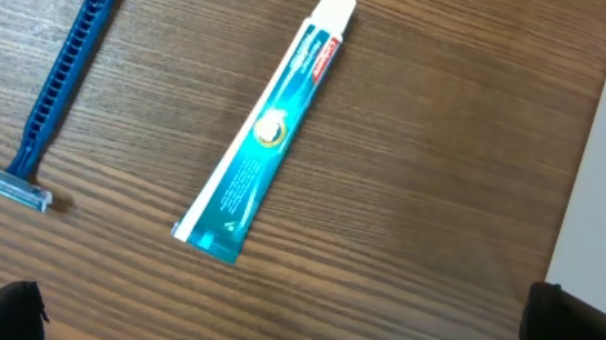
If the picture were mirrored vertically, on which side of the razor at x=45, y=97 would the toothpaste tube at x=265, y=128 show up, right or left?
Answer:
right
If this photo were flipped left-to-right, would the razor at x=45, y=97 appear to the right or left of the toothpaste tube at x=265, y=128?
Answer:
right
